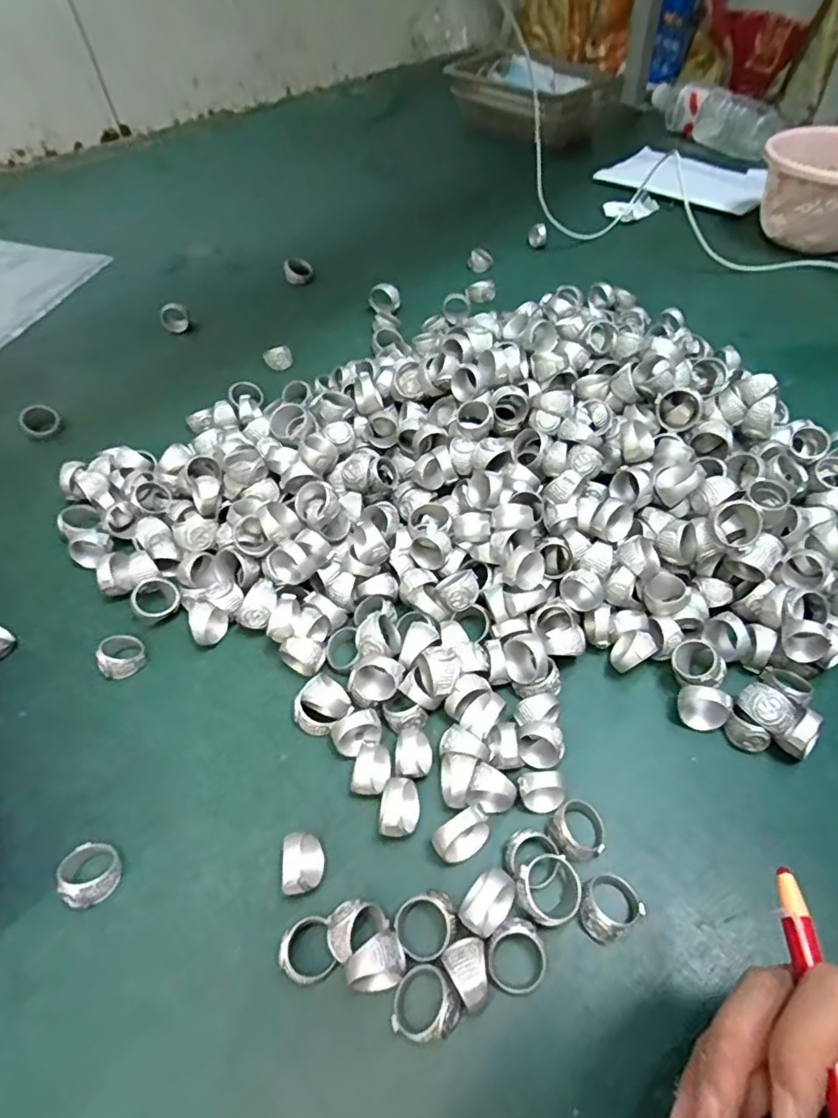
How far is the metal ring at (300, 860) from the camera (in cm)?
26.9
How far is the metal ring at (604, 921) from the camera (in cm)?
26.1
